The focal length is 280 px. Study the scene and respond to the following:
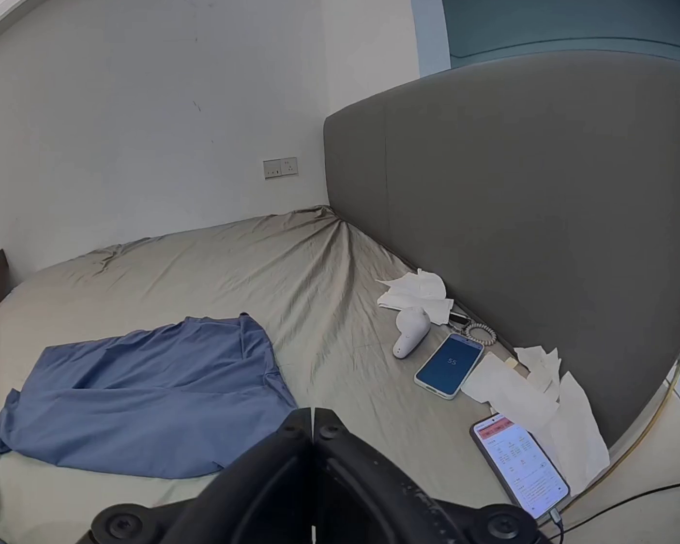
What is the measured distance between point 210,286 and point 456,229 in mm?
644

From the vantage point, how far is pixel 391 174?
2.399 feet

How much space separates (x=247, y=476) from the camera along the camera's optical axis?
56 mm

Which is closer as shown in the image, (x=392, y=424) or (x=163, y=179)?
(x=392, y=424)

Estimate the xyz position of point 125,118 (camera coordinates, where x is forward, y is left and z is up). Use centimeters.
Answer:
(98.6, 107.9, 82.8)

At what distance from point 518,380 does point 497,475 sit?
0.15 meters

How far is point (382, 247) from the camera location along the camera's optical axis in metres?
0.91

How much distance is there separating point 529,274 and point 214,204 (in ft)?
4.61

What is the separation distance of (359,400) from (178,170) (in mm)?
1393

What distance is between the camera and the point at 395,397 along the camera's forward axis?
37.6cm

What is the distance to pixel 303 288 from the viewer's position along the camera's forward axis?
2.237 ft

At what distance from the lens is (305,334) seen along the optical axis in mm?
514

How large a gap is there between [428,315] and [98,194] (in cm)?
166.8

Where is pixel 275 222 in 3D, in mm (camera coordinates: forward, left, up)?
(1297, 312, 244)

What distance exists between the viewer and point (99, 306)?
63.2 cm

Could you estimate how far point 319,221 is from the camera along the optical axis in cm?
125.4

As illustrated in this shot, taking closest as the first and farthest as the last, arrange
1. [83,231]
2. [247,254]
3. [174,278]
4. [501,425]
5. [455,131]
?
[501,425] < [455,131] < [174,278] < [247,254] < [83,231]

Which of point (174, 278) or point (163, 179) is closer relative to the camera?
point (174, 278)

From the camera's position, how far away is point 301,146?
135.4 centimetres

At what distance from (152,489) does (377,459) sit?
1.185 feet

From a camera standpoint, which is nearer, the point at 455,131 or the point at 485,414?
the point at 485,414

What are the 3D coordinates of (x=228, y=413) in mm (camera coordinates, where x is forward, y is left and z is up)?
(336, 158, -202)

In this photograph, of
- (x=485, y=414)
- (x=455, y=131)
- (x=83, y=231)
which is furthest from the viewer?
(x=83, y=231)
